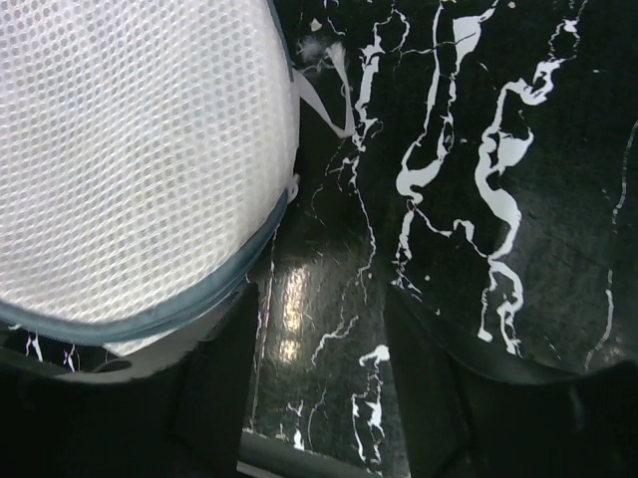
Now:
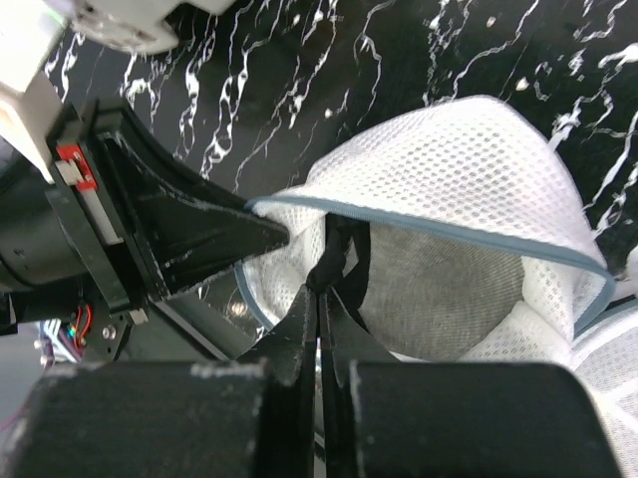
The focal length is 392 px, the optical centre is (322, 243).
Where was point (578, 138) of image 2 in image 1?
[389, 67]
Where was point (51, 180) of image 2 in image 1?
out of view
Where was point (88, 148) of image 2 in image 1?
out of view
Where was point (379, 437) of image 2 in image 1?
on the gripper
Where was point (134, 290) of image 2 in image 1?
moved
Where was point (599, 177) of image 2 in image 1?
[422, 102]
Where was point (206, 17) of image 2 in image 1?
out of view
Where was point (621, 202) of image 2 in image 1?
[450, 122]
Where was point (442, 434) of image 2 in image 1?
on the gripper
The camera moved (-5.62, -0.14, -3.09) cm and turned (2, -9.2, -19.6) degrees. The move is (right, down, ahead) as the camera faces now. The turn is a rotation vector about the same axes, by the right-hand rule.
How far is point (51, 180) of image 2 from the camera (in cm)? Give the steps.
Match in image 1: out of view, so can't triangulate
Depth by eye: about 15.8 cm
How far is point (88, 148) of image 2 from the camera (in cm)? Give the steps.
Match in image 1: out of view, so can't triangulate
Depth by eye: about 15.4 cm
